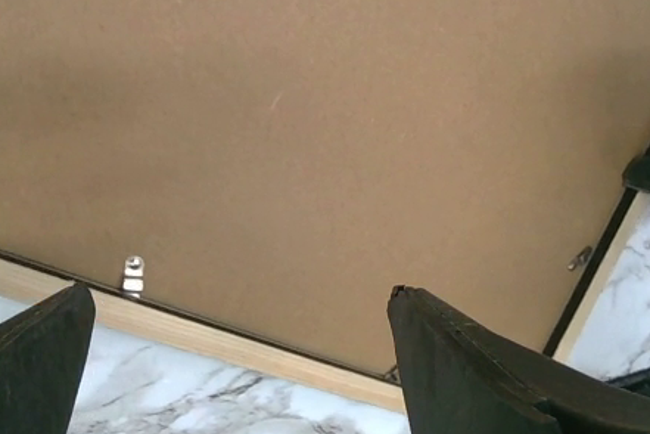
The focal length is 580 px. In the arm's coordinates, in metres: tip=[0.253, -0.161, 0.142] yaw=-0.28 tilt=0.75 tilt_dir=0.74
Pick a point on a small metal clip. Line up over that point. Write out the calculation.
Small metal clip: pixel (134, 270)
Going straight down, the gripper lands at: (133, 209)
Gap right in the image ≈ -0.001 m
Gap up in the image ≈ -0.029 m
Image right, in the arm's axes = (cos(yaw), sin(yaw)) = (cos(-0.28), sin(-0.28)) = (0.961, -0.276)
Image up, in the arm's axes = (-sin(yaw), cos(yaw)) = (0.276, 0.961)
Move = gap right * image right + gap up * image up = -0.001 * (0.961, -0.276) + (-0.029) * (0.276, 0.961) = (-0.009, -0.028) m
Goal = tip + move = (0.253, -0.161) + (-0.009, -0.028) = (0.244, -0.189) m
Length of the move = sqrt((-0.009)^2 + (-0.028)^2) = 0.029 m
Lined up before moving (within 0.02 m)? 0.029 >= 0.02, so no
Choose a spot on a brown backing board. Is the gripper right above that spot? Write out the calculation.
Brown backing board: pixel (235, 78)
Going straight down, the gripper lands at: (133, 209)
Gap right in the image ≈ 0.049 m
Gap up in the image ≈ 0.057 m
Image right, in the arm's axes = (cos(yaw), sin(yaw)) = (cos(-0.28), sin(-0.28)) = (0.961, -0.276)
Image up, in the arm's axes = (-sin(yaw), cos(yaw)) = (0.276, 0.961)
Move = gap right * image right + gap up * image up = 0.049 * (0.961, -0.276) + 0.057 * (0.276, 0.961) = (0.063, 0.041) m
Goal = tip + move = (0.253, -0.161) + (0.063, 0.041) = (0.316, -0.120) m
Length of the move = sqrt(0.063^2 + 0.041^2) = 0.075 m
Lined up (within 0.02 m)? 0.075 >= 0.02, so no
